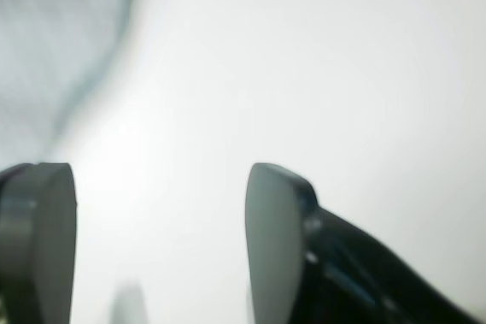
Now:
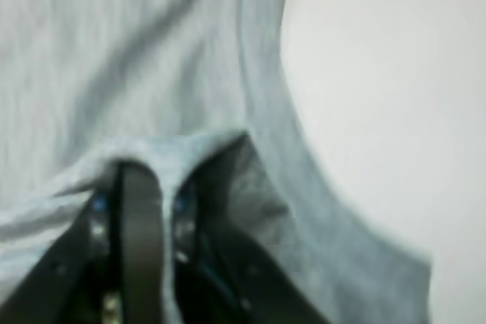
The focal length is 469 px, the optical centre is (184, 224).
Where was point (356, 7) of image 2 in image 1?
out of view
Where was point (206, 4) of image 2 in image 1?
out of view
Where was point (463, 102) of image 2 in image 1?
out of view
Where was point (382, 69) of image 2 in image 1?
out of view
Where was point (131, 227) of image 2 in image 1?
moved
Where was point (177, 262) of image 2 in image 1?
moved
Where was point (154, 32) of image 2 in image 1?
out of view
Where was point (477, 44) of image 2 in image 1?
out of view
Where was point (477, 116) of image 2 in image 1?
out of view
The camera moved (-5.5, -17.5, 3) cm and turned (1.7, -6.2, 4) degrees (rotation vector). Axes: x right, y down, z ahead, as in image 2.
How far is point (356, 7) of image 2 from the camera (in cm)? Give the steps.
Same point in image 1: out of view, so can't triangulate
Depth ≈ 20.5 cm
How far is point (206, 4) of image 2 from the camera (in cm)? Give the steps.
Same point in image 1: out of view, so can't triangulate
Depth ≈ 21.0 cm
